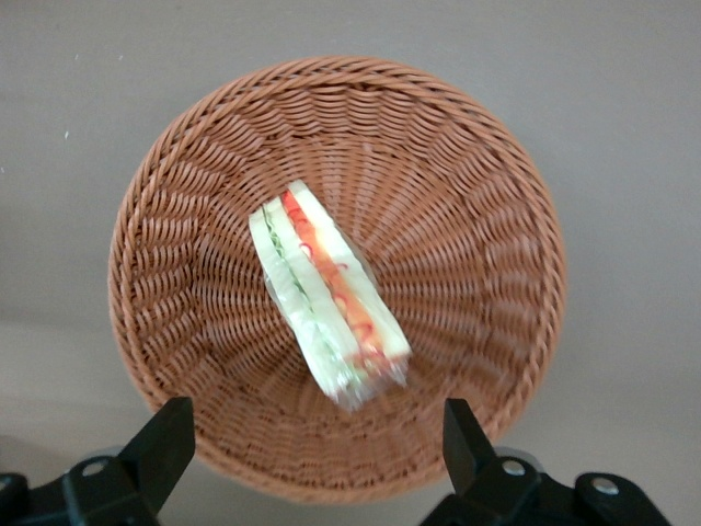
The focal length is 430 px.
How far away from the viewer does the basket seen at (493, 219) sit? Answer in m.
0.292
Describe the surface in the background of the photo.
It is a plain, smooth grey surface.
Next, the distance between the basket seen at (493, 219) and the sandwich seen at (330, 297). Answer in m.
0.137
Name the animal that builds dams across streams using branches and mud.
The beaver builds dams across streams using branches and mud.
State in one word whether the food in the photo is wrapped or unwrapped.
Wrapped
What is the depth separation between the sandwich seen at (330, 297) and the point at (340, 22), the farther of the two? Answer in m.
0.072
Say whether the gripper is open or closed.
It is open.
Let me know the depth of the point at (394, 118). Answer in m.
0.278
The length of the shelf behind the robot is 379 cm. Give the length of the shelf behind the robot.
379 cm
